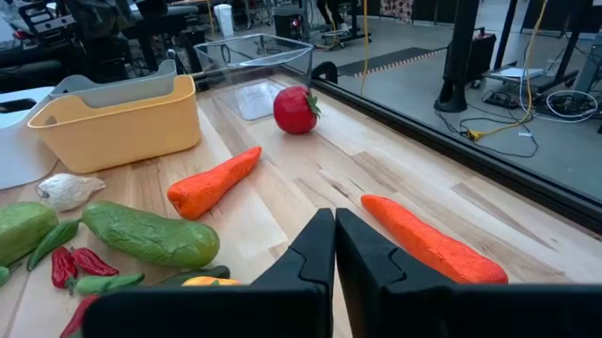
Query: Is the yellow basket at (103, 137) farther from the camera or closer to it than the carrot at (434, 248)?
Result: farther
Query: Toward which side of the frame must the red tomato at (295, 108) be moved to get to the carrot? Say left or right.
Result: right
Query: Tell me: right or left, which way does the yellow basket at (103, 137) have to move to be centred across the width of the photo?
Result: right
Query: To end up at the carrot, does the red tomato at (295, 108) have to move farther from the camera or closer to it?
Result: closer
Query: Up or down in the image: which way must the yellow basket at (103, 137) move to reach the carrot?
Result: down
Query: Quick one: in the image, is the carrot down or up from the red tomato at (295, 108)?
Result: down
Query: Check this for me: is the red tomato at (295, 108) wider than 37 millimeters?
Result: yes
